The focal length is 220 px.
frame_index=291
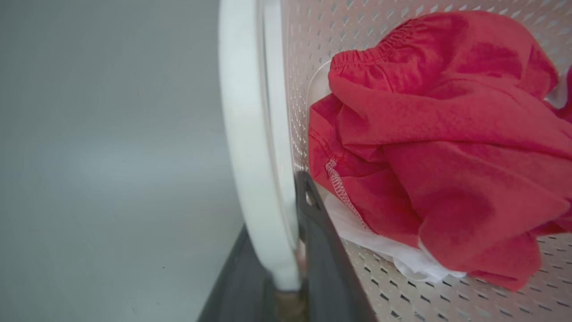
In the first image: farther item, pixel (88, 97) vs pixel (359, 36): Pixel (88, 97).
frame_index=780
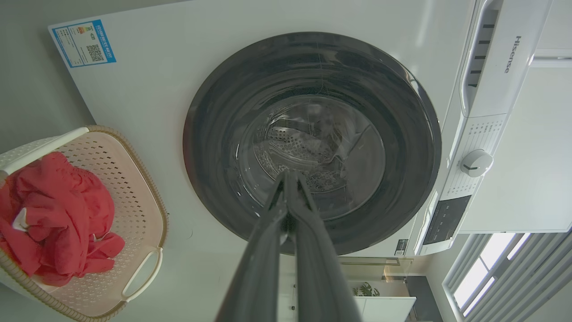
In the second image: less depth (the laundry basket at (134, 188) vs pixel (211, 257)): The laundry basket at (134, 188).
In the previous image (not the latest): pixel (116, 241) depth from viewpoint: 262 millimeters.
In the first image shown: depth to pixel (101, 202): 274 millimeters.
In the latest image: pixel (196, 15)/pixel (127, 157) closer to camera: Pixel (196, 15).
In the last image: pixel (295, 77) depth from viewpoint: 353 millimeters.
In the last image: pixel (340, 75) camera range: 344 millimeters.
